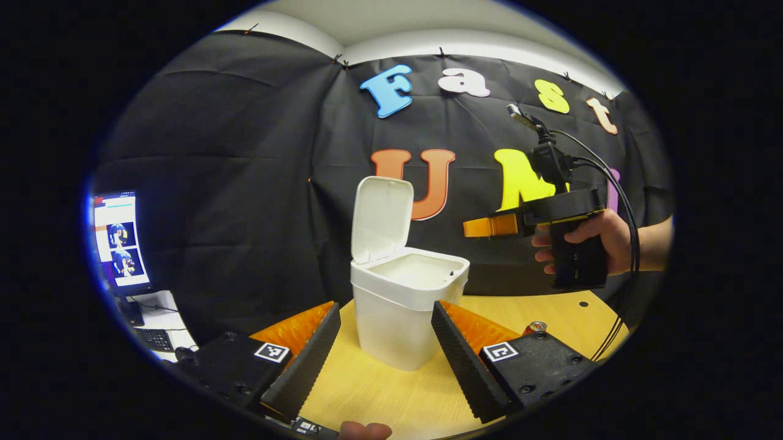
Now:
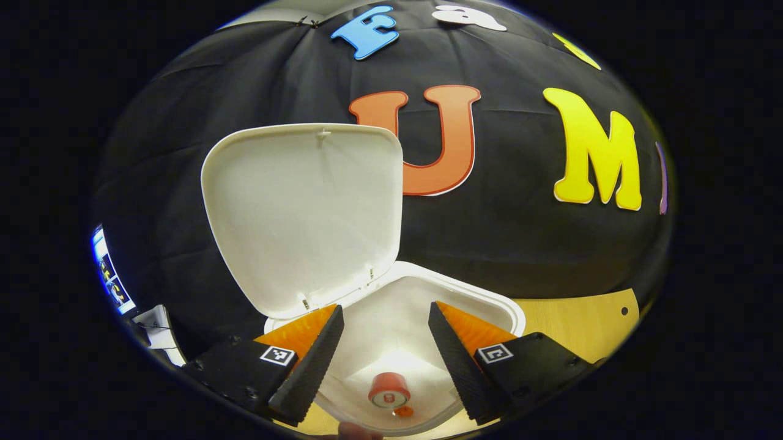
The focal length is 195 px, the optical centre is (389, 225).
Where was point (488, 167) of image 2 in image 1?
[454, 203]
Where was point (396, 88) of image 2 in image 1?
[403, 147]
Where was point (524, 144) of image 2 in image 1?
[477, 189]
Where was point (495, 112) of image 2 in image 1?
[462, 169]
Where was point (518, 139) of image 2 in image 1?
[474, 187]
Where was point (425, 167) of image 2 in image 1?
[417, 202]
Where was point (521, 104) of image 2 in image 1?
[479, 163]
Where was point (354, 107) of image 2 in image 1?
[374, 157]
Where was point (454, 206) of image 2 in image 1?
[432, 226]
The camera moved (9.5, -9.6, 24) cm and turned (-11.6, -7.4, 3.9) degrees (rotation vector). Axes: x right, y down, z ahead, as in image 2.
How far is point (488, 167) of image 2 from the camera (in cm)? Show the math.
In image 1: (454, 203)
Lens distortion: too large to triangulate
Estimated depth ≈ 34.0 cm
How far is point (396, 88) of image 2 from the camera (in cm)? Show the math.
In image 1: (403, 147)
Lens distortion: too large to triangulate
Estimated depth ≈ 35.3 cm
